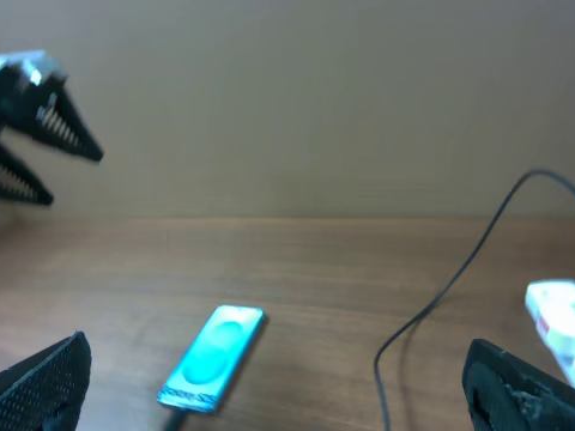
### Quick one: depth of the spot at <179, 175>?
770 mm

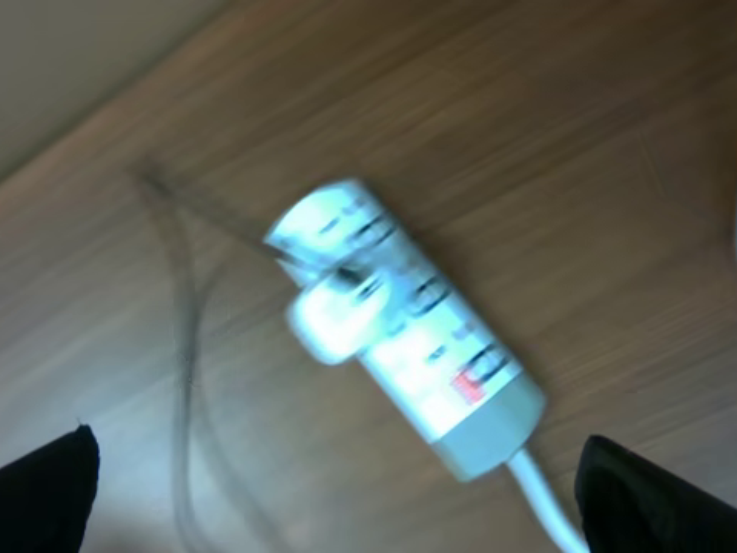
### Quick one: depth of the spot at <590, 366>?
315 mm

